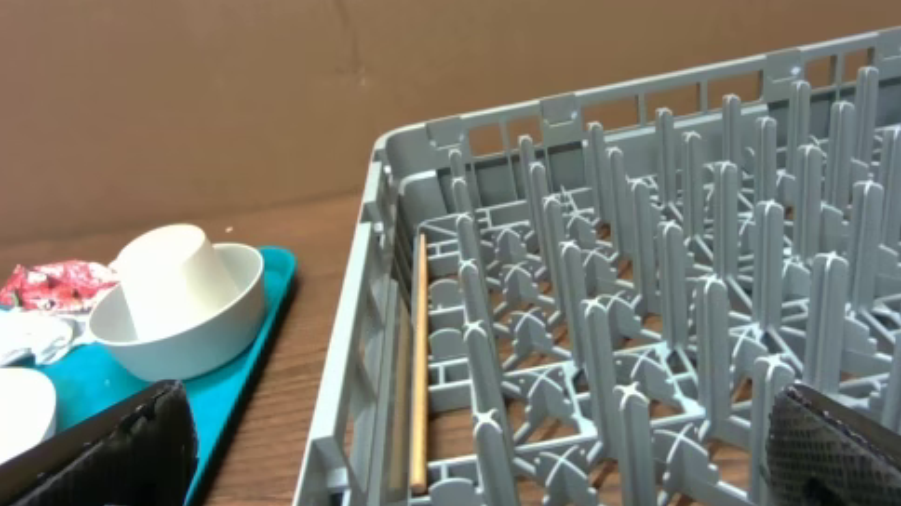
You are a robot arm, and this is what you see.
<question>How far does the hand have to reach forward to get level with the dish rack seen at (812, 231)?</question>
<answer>Roughly 26.1 centimetres ahead of the tips.</answer>
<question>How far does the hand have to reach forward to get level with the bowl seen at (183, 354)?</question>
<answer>Roughly 23.9 centimetres ahead of the tips.</answer>
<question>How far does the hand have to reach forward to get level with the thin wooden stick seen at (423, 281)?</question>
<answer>Roughly 29.8 centimetres ahead of the tips.</answer>
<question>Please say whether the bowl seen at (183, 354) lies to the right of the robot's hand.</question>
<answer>No</answer>
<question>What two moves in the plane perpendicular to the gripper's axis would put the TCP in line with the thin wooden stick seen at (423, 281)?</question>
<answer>You'd move 4.2 centimetres to the left and 16.6 centimetres down.</answer>
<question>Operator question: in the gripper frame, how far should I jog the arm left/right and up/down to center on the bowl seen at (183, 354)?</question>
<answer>To line the gripper up with the bowl seen at (183, 354) in its own frame, it should move 19.3 centimetres to the left and 18.5 centimetres down.</answer>
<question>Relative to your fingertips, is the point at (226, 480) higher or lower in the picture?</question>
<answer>In the picture, the point at (226, 480) appears lower than the fingertips.</answer>
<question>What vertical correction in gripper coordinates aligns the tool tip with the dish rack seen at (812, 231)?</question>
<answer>The gripper's vertical error to the dish rack seen at (812, 231), expressed in its own frame, is 10.5 centimetres down.</answer>
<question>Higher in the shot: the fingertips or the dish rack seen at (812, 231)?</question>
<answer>The dish rack seen at (812, 231) is higher in the shot.</answer>
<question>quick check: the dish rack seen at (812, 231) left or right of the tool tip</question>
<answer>Hmm, right.</answer>
